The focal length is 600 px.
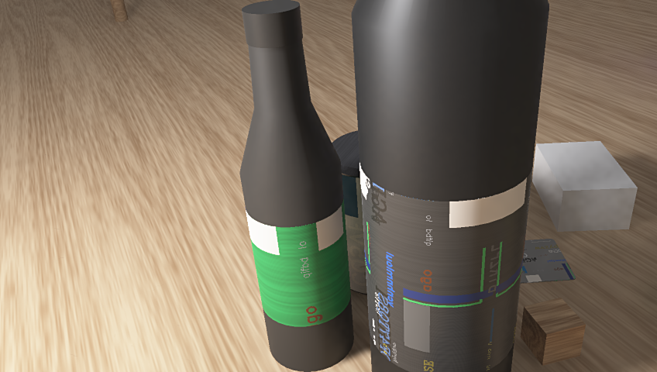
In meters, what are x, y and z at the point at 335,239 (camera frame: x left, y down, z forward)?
(-0.004, 0.032, 0.355)

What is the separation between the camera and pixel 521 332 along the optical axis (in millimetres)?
403

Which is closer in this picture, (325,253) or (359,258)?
(325,253)

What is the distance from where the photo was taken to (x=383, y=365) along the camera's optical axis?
353 millimetres

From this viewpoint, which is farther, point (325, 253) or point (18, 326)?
point (18, 326)

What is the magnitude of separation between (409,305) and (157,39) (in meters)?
0.984

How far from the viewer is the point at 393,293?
315 millimetres

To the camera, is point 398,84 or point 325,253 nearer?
point 398,84

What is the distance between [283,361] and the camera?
0.397 meters

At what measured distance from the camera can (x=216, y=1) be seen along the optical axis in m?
1.420

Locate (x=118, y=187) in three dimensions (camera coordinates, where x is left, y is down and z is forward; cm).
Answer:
(22.5, 0.1, 64.0)

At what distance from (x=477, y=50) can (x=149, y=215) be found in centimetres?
42.6

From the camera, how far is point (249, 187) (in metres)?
0.336

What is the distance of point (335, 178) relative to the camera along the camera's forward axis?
0.340m

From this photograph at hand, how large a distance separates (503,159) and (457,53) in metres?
0.056

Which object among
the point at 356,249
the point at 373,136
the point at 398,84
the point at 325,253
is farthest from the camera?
the point at 356,249

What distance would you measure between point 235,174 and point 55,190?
19.5 cm

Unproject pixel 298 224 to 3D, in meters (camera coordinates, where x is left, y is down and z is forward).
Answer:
(0.017, 0.022, 0.336)

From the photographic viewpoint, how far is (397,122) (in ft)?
0.863

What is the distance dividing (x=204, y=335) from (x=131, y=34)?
36.66 inches

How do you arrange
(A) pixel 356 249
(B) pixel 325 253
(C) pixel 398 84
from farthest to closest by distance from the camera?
(A) pixel 356 249 → (B) pixel 325 253 → (C) pixel 398 84

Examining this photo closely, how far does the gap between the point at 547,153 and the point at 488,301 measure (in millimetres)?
281

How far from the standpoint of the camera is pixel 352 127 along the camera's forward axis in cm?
72.8
